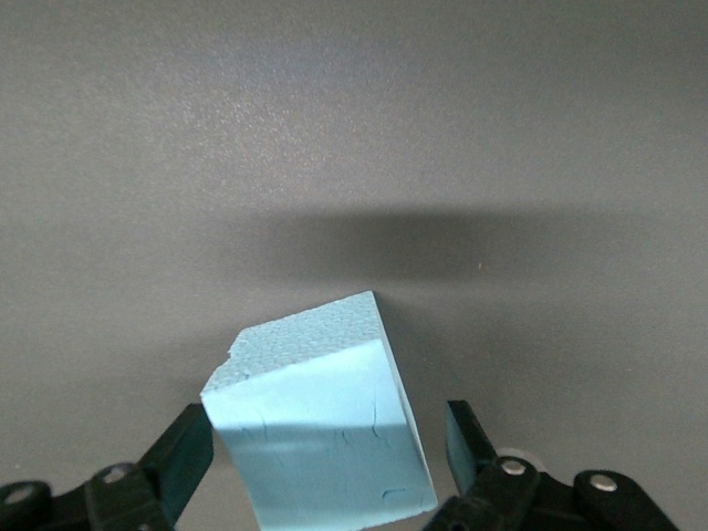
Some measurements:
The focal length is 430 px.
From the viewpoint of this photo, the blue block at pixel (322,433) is 12 cm away.
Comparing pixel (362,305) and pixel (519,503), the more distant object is pixel (362,305).
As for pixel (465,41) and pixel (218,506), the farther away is pixel (218,506).
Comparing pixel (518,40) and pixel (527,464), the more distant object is pixel (518,40).
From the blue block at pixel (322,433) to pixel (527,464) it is 6 cm.
